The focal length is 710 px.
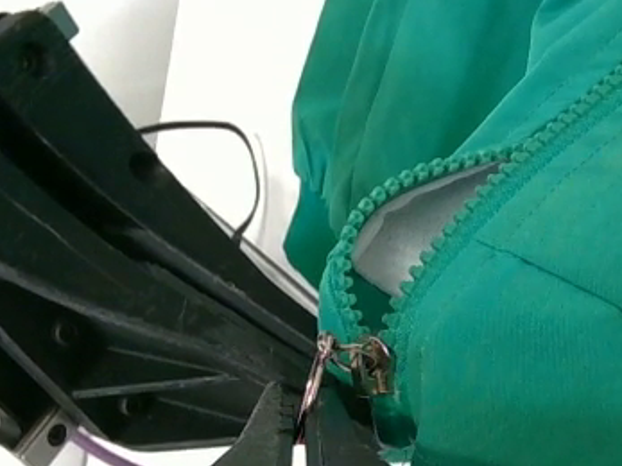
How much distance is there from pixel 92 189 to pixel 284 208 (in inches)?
12.25

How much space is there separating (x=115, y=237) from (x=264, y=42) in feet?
1.222

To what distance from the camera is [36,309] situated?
16.8 cm

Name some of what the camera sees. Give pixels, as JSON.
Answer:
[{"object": "zipper ring", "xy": [319, 364]}]

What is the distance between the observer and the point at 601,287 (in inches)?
5.12

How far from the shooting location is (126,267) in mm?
157

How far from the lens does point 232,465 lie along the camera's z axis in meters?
0.098

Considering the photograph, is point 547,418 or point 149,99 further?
point 149,99

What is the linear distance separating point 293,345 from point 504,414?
0.166 ft

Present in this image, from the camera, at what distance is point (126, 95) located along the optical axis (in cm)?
77.9

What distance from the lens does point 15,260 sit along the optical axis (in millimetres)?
149

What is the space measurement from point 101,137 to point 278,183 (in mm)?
317

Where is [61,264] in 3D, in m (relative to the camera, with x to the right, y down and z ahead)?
(-0.054, 0.007, 0.152)

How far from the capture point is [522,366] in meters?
0.134

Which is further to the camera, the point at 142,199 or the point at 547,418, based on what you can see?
the point at 142,199

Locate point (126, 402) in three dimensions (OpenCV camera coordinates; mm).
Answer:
(-49, 44, 185)

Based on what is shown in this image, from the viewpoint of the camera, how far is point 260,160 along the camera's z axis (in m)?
0.502
